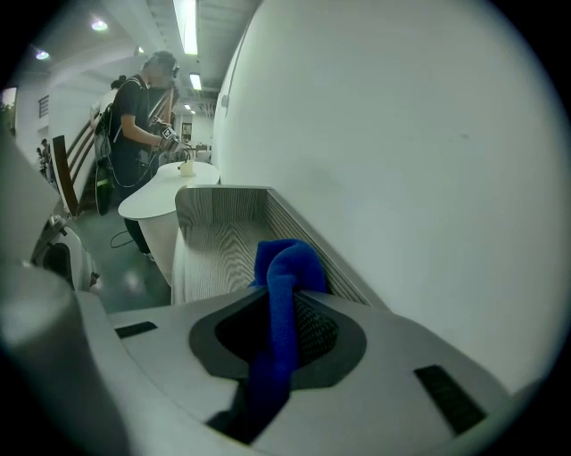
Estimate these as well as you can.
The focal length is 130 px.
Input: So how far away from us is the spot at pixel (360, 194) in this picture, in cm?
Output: 8.8 cm
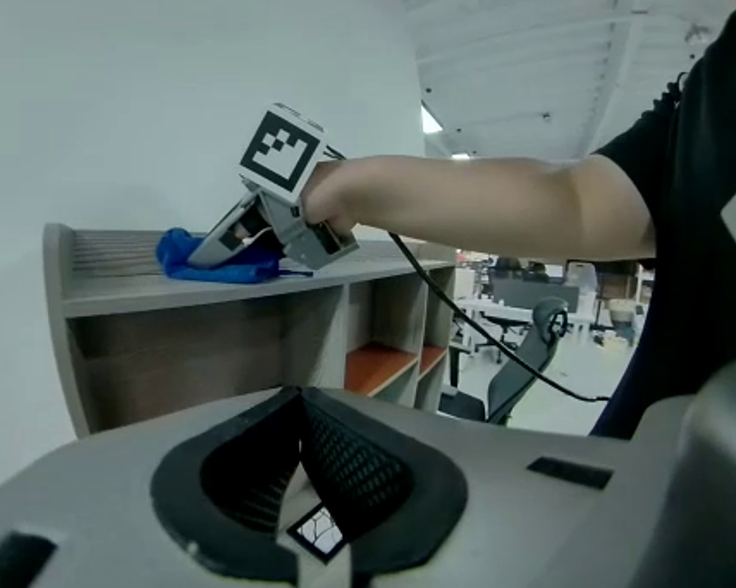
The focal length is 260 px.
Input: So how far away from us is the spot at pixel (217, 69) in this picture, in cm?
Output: 25.1 cm
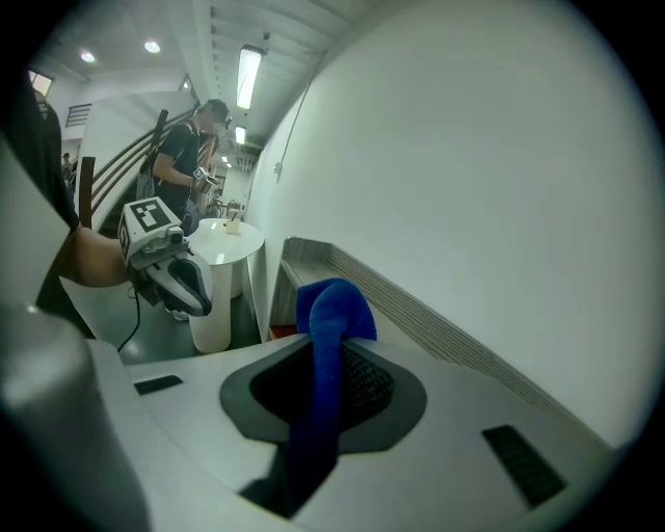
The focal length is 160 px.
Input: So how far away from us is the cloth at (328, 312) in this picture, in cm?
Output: 10.5 cm
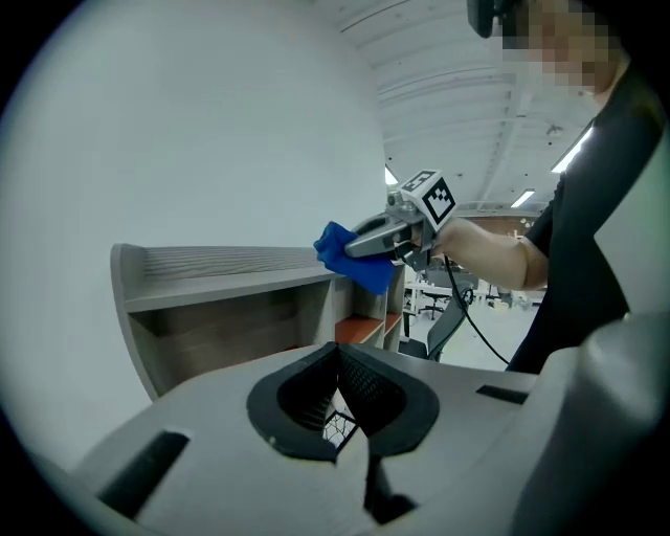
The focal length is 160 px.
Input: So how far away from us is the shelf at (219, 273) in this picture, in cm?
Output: 24.8 cm
